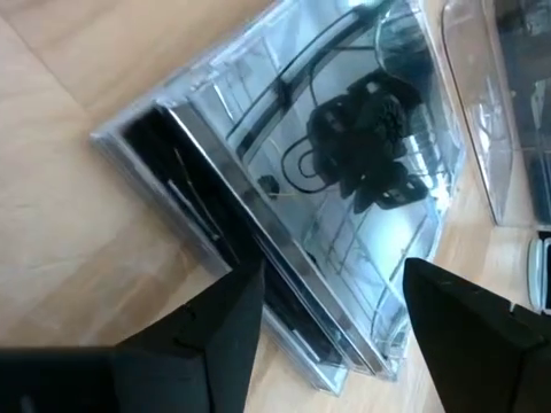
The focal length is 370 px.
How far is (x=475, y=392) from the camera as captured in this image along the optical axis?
0.227ft

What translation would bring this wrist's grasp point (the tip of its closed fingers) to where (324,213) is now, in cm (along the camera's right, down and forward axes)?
(0.0, -1.6, 2.8)

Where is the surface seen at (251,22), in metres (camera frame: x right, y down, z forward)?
(-0.008, -0.060, 0.122)

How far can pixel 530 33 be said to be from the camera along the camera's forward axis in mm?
258

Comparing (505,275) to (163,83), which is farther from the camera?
(505,275)

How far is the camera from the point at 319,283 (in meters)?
0.121

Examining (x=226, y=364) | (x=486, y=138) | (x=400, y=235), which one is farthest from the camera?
(x=486, y=138)

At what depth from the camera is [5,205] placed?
0.076 meters

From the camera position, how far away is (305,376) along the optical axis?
0.140 m

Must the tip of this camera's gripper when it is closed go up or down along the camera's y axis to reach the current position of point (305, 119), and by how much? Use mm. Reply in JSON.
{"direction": "up", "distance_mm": 50}

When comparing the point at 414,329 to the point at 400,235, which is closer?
the point at 414,329

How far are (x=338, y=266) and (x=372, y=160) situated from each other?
5.0 cm

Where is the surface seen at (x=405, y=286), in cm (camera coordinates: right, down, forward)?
(3.7, 2.3, 10.4)

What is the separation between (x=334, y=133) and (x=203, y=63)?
57 mm

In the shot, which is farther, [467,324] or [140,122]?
[140,122]

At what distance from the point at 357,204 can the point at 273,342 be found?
6.2 centimetres

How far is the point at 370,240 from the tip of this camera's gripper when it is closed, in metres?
0.052

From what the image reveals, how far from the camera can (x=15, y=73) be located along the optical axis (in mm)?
79

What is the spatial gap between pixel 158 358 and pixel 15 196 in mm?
54

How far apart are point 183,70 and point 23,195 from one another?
1.99 inches

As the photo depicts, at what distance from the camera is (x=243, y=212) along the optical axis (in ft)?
0.352

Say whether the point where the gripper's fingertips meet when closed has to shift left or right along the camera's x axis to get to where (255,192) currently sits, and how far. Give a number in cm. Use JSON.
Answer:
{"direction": "left", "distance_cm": 2.3}

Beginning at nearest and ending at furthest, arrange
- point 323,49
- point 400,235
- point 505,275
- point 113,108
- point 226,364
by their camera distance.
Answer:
point 226,364, point 113,108, point 323,49, point 400,235, point 505,275

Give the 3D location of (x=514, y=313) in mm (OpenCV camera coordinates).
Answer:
(46, 21, 68)

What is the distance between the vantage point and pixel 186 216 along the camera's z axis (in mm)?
102

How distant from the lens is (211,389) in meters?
0.063

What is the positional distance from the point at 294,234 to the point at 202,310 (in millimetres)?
56
